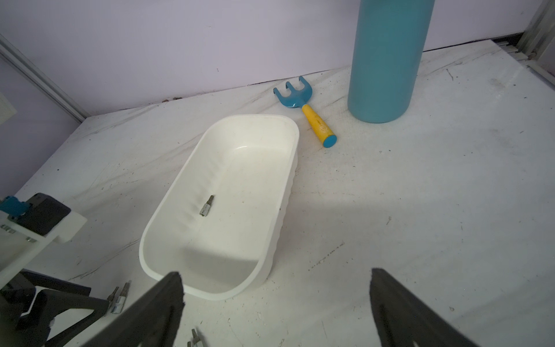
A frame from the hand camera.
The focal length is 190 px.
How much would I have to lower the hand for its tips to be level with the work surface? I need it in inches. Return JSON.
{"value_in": 6.0}
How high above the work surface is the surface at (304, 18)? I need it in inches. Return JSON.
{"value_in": 4.4}
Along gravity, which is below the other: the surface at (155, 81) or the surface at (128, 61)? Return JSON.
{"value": "surface at (155, 81)"}
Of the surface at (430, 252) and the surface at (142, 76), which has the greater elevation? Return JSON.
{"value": "surface at (142, 76)"}
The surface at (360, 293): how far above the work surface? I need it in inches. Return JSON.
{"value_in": 0.0}
